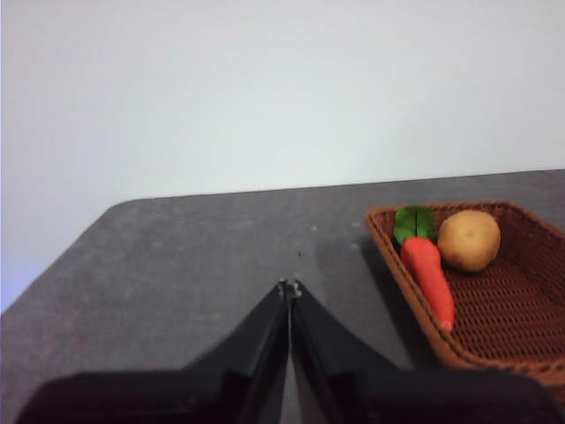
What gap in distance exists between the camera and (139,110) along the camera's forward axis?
70.4 centimetres

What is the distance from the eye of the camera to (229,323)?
0.405 metres

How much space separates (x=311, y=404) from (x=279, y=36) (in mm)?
672

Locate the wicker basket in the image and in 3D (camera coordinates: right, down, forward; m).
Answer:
[493, 299], at (0.204, 0.087, 0.402)

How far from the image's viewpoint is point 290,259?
0.524 meters

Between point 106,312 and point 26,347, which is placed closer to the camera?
point 26,347

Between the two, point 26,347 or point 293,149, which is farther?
point 293,149

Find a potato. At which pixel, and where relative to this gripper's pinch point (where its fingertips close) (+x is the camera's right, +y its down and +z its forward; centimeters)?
(469, 239), offset (19.1, 0.2, 29.3)

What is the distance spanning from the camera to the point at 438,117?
2.446ft

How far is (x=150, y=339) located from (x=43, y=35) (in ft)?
1.804

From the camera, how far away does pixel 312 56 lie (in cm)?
68.7

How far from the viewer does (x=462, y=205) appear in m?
0.508

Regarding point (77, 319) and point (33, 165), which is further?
point (33, 165)

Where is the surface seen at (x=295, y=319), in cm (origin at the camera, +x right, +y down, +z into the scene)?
(0.2, 2.8, 10.7)

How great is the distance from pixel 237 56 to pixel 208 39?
5.3cm

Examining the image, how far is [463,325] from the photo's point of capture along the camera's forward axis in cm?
36.8

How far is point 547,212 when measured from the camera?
2.035 feet

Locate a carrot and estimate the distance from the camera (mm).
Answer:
[429,279], 390 mm

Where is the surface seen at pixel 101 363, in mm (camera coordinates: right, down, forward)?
(-168, 135, 361)

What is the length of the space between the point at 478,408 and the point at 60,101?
31.07 inches
